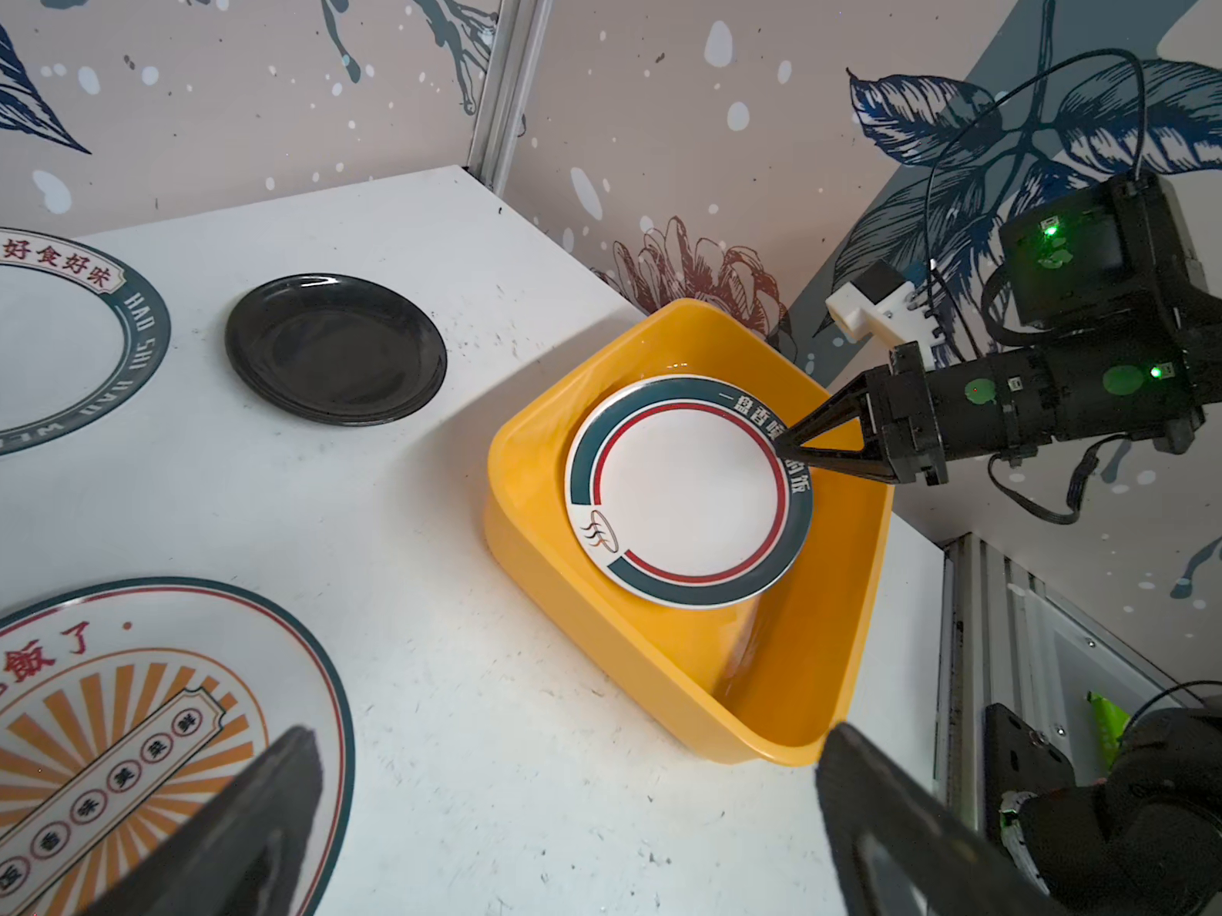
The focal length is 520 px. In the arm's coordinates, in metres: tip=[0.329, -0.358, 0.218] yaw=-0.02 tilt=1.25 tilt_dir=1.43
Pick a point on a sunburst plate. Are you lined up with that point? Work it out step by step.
Sunburst plate: at (70, 761)
Spot straight below the gripper: (407, 890)
Error right in the picture ≈ -0.146 m
Error up in the picture ≈ 0.036 m
Picture right, in the arm's axes = (cos(yaw), sin(yaw)) = (cos(-0.02), sin(-0.02)) = (1.000, -0.020)
Picture up, in the arm's axes = (-sin(yaw), cos(yaw)) = (0.020, 1.000)
Move = error right × picture right + error up × picture up = -0.146 × (1.000, -0.020) + 0.036 × (0.020, 1.000) = (-0.145, 0.039) m
New position = tip + move = (0.329, -0.358) + (-0.145, 0.039) = (0.184, -0.319) m
Distance to move = √((-0.145)² + 0.039²) = 0.150 m
Lined up (within 0.02 m)? 0.150 ≥ 0.02, so no
